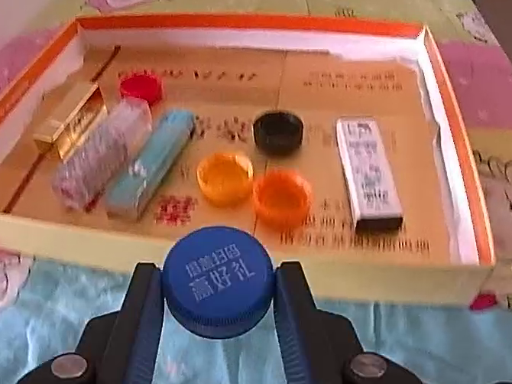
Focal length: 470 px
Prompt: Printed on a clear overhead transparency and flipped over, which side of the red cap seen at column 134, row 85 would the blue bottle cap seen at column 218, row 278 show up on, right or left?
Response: left

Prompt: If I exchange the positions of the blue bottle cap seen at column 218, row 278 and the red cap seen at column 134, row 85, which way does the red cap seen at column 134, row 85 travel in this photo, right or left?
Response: right

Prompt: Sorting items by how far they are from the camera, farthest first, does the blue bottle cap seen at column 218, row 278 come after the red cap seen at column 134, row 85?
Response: yes

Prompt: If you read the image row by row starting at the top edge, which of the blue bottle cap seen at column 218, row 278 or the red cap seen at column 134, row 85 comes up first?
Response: the red cap

